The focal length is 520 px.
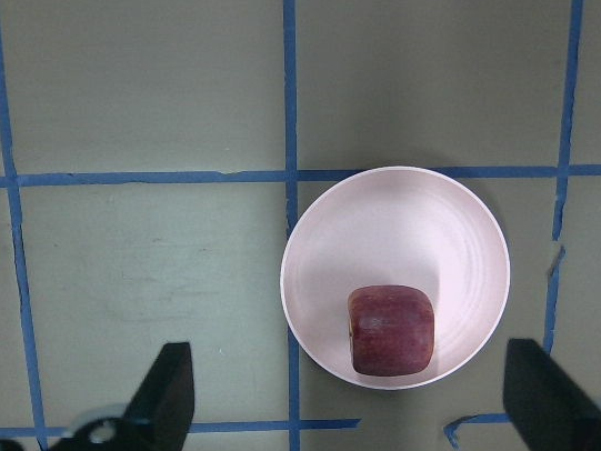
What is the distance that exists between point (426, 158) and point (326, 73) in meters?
0.113

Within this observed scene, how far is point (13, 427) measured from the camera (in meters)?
0.493

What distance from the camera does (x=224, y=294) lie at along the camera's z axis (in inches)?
18.58

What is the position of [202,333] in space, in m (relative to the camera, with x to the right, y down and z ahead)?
(-0.090, 0.099, 0.478)

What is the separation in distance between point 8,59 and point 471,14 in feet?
1.265

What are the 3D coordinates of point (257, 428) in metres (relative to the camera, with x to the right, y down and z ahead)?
(-0.041, 0.194, 0.497)

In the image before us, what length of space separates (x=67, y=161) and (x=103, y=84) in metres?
0.073

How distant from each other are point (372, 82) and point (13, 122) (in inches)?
11.99

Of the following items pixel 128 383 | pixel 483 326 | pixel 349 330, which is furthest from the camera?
pixel 128 383

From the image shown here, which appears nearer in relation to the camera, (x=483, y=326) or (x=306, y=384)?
(x=483, y=326)

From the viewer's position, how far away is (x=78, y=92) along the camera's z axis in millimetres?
438

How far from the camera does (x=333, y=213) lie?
451 mm

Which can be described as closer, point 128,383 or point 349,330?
point 349,330

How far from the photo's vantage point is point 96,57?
17.05 inches

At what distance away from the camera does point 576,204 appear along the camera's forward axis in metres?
0.461

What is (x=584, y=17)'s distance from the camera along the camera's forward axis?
433 millimetres

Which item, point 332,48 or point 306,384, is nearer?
point 332,48

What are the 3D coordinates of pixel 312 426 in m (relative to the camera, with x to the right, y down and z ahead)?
(0.012, 0.192, 0.497)

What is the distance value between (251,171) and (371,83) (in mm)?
127

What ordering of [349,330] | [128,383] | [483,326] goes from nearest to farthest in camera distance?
[349,330], [483,326], [128,383]

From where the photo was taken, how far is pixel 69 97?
1.439 ft

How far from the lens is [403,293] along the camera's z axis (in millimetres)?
415

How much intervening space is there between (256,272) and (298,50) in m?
0.195
